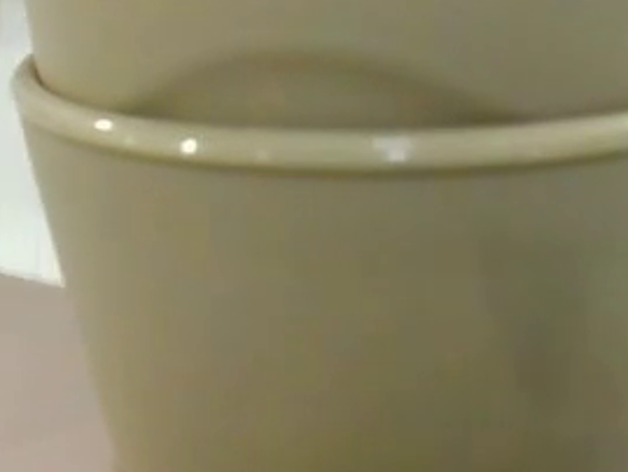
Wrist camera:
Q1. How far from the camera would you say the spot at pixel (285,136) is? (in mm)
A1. 60 mm.

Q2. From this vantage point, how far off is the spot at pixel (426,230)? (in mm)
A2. 61 mm from the camera.

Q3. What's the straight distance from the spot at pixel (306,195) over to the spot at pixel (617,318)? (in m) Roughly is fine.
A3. My estimate is 0.03 m.

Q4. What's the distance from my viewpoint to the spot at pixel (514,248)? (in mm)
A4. I'd estimate 62 mm.

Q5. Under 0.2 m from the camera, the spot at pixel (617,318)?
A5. yes

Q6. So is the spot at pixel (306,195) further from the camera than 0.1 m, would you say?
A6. no

